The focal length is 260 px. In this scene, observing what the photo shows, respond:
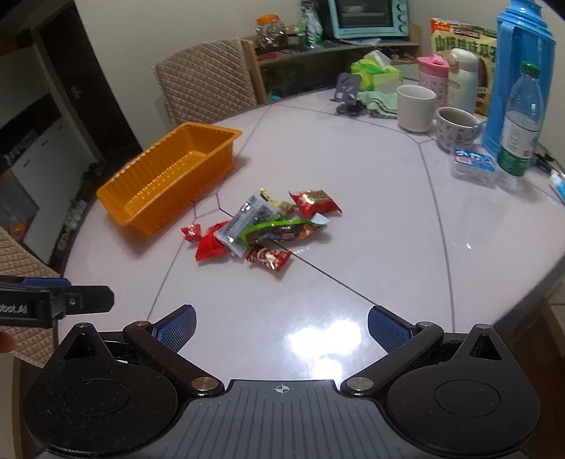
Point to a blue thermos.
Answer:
(510,61)

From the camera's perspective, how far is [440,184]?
371 mm

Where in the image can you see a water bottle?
(519, 124)

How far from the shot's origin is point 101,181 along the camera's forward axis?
7.671ft

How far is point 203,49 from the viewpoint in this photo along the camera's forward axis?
940 millimetres

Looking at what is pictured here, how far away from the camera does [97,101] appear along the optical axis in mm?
2110

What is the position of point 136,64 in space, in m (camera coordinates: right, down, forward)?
(-0.793, -0.970, 1.012)

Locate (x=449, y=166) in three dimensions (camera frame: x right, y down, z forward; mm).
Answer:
(299, -138, 390)

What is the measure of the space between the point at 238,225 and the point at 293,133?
30.6cm

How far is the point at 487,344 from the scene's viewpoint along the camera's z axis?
6.5 centimetres

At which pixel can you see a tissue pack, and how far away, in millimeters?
(378, 74), 547 millimeters

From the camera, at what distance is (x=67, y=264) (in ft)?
1.452

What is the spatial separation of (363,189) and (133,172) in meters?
0.476

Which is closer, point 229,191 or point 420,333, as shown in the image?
point 420,333

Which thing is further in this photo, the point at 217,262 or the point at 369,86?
the point at 369,86

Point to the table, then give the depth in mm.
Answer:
(388,247), 321 mm

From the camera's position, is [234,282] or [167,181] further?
[167,181]

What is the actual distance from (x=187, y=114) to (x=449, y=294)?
1.300m

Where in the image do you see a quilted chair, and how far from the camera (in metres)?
(205,92), 1.083 metres

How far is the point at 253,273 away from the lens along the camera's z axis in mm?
339

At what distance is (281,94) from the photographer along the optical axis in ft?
4.236

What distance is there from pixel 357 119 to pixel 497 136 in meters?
0.321
